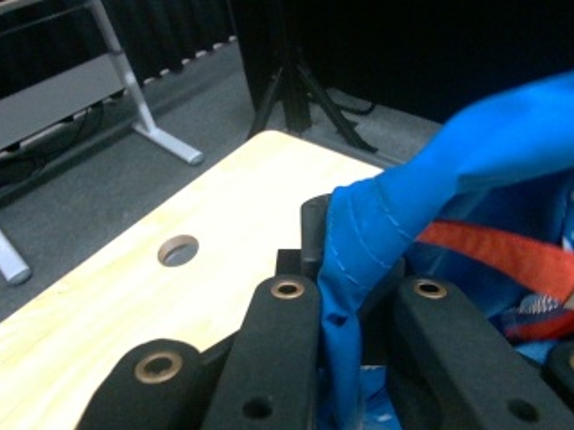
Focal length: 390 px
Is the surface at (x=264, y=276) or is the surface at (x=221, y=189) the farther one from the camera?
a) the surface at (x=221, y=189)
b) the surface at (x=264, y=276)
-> a) the surface at (x=221, y=189)
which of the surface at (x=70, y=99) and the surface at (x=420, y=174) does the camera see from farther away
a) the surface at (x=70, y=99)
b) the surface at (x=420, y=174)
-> a) the surface at (x=70, y=99)
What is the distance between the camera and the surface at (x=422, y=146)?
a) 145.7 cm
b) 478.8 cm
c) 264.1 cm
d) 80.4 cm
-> a) 145.7 cm
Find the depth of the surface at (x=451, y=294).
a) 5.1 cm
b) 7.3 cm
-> b) 7.3 cm
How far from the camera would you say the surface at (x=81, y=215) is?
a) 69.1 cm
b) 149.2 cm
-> b) 149.2 cm
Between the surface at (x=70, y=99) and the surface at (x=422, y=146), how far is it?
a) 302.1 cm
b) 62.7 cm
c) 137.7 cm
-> c) 137.7 cm
